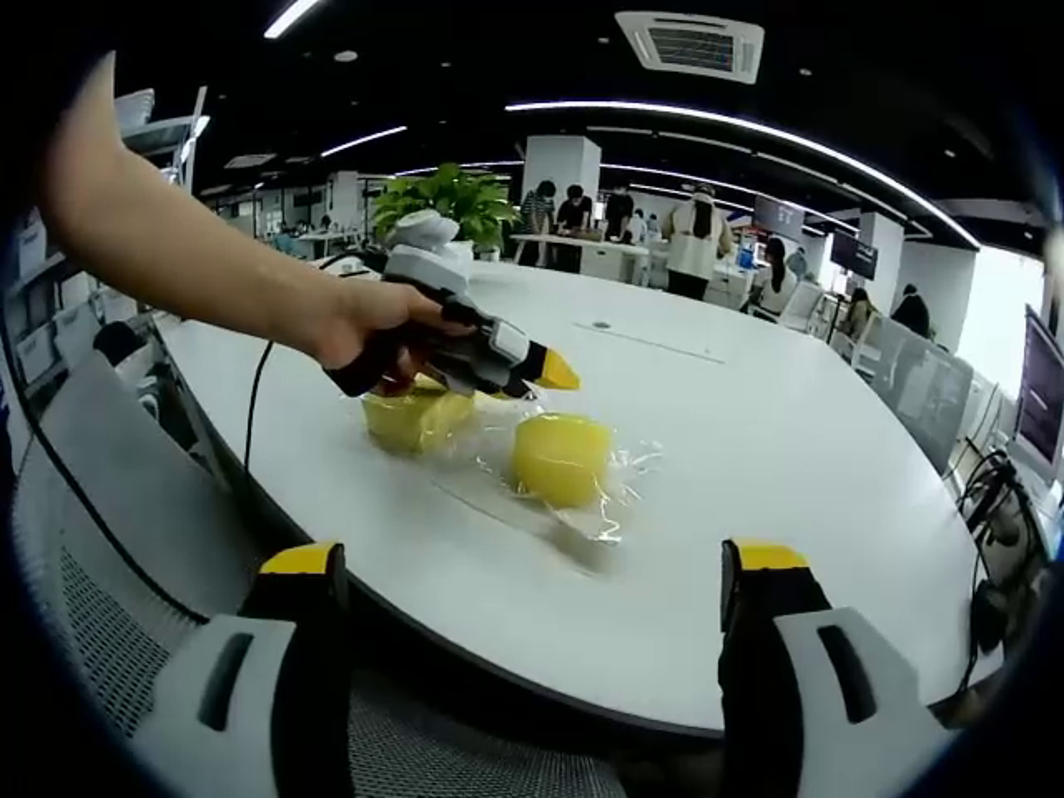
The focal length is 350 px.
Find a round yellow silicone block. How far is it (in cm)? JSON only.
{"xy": [559, 449], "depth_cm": 25.8}
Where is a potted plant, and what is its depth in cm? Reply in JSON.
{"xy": [467, 198], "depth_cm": 73.7}
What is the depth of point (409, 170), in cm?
506.1
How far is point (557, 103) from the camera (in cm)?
314.5
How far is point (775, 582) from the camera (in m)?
0.07
